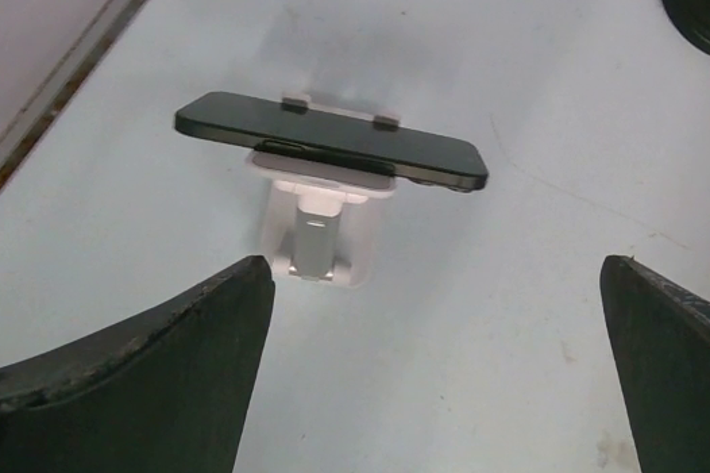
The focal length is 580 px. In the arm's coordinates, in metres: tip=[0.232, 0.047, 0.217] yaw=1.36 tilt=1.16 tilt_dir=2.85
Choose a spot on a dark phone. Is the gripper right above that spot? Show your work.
Dark phone: at (247, 122)
Going straight down, the gripper lands at: (369, 319)
Gap right in the picture ≈ -0.066 m
Gap up in the picture ≈ 0.082 m
Picture right, in the arm's axes = (cos(yaw), sin(yaw)) = (cos(1.36), sin(1.36)) = (0.209, 0.978)
Picture up, in the arm's axes = (-sin(yaw), cos(yaw)) = (-0.978, 0.209)
Move = gap right × picture right + gap up × picture up = -0.066 × (0.209, 0.978) + 0.082 × (-0.978, 0.209) = (-0.094, -0.047) m
Target = tip + move = (0.232, 0.047) + (-0.094, -0.047) = (0.138, 0.000) m
Distance to move = √((-0.094)² + (-0.047)²) = 0.105 m
Lined up (within 0.02 m)? 0.105 ≥ 0.02, so no
